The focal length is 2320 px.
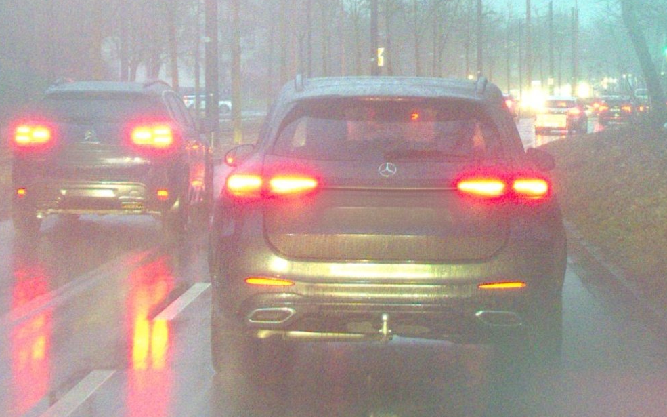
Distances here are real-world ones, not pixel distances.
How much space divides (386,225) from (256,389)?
1.00m

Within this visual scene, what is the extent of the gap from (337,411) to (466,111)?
5.14 feet

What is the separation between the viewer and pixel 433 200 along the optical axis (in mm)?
11214

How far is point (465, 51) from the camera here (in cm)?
1124

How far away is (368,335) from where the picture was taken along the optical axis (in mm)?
11210

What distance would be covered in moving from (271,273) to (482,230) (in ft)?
3.42

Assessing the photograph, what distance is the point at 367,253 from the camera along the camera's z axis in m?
11.3

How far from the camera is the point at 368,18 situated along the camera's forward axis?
1125 cm

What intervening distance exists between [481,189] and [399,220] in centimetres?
42

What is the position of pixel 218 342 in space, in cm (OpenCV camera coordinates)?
(-55, 64, 1122)

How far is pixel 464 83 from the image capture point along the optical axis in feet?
36.8

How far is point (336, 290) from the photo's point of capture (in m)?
11.2

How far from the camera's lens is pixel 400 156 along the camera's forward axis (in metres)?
11.2

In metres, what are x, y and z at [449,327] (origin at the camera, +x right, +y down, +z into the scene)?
(0.56, 0.57, 11.20)

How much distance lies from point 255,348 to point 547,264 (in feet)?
4.81

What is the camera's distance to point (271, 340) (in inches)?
443

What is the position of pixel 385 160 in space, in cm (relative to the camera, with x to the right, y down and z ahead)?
(25, -23, 1123)

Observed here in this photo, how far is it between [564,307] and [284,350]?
137 centimetres
